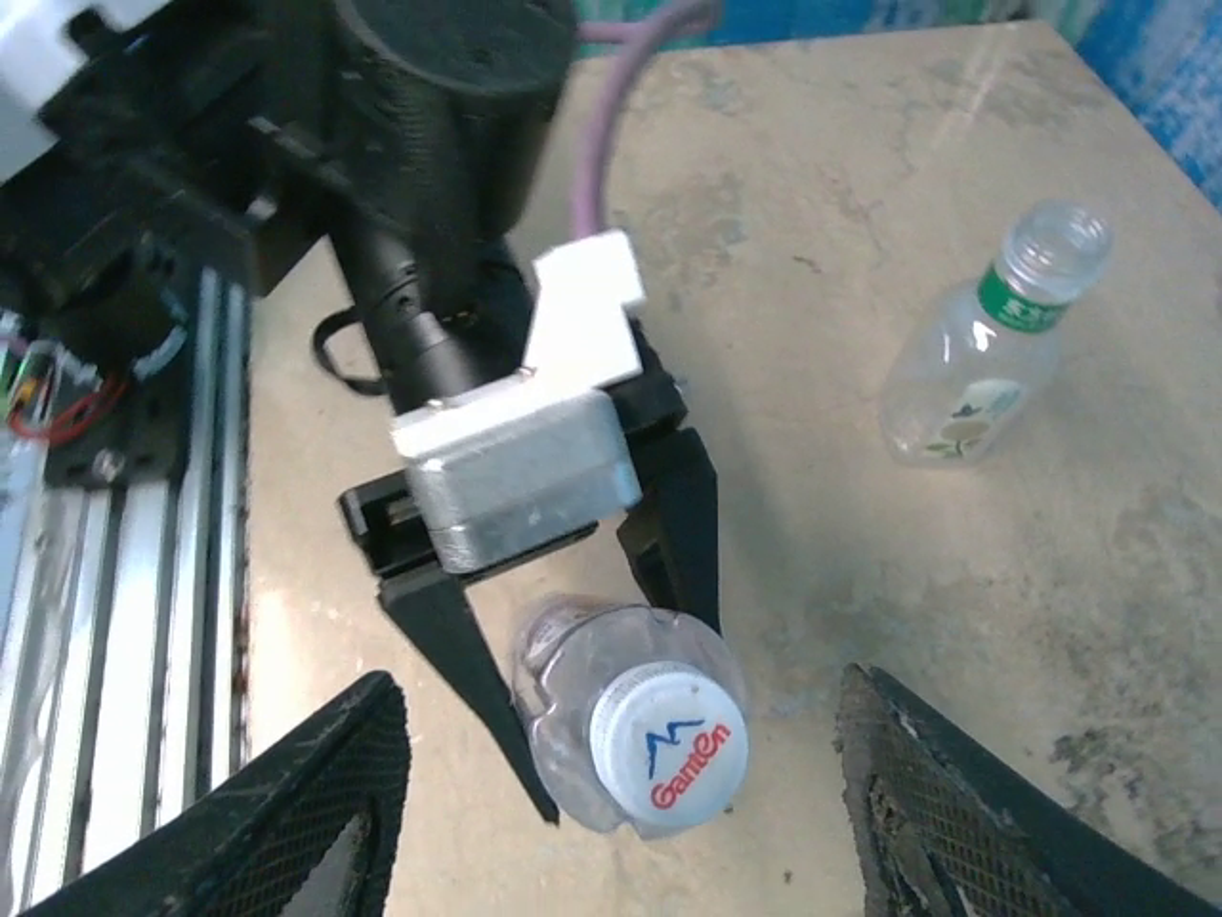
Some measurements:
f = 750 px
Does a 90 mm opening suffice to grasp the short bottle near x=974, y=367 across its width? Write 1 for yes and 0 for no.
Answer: 1
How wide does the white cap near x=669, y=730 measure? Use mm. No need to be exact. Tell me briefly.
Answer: 34 mm
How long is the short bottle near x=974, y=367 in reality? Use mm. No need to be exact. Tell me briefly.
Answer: Maybe 162 mm.
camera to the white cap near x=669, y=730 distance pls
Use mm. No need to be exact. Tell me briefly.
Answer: Estimated at 154 mm.
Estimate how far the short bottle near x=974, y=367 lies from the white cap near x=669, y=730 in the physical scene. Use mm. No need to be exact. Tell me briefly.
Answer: Around 283 mm.
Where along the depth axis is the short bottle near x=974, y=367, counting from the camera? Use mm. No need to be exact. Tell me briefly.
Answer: It's 362 mm away.
